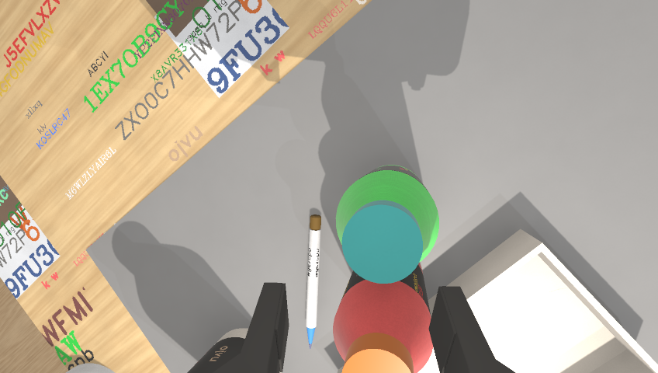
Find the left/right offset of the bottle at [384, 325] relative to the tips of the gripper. The left/right gap between the gripper fingers and the bottle at [384, 325] measures 1.4 cm right.
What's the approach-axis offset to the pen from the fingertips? The gripper's remaining advance to be level with the pen is 10.9 cm.
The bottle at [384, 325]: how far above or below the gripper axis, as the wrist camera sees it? The up/down offset of the bottle at [384, 325] from the tool axis, in the gripper's own frame, is 3.4 cm down.
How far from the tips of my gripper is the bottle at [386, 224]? The separation between the fingertips and the bottle at [386, 224] measures 3.1 cm.
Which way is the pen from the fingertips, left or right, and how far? The left-right offset of the pen with respect to the end effector is 2.6 cm left.
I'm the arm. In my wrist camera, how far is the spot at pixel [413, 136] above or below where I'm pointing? In the wrist camera image, the vertical offset of the spot at pixel [413, 136] from the gripper's pointing line is 0.2 cm up.
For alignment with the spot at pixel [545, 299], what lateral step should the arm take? The lateral move that lines the hand up with the spot at pixel [545, 299] is 13.9 cm right.
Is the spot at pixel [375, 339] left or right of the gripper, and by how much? Laterally, the spot at pixel [375, 339] lies away from the gripper tips by 0.8 cm right.
